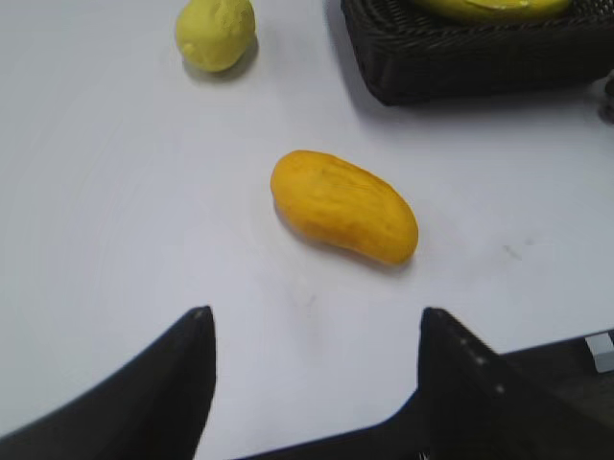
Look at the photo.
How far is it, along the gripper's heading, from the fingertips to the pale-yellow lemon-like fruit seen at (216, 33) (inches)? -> I'd say 12.6 in.
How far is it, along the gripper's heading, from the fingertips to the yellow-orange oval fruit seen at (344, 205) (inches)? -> I'd say 8.2 in.
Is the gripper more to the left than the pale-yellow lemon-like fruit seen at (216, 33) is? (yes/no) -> No.
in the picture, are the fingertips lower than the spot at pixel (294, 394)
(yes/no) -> No.
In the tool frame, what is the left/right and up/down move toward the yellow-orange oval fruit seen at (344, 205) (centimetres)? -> Move 2.1 cm to the right and 3.6 cm down.
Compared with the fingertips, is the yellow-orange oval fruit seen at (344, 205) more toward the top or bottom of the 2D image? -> The yellow-orange oval fruit seen at (344, 205) is closer to the top edge than the fingertips.
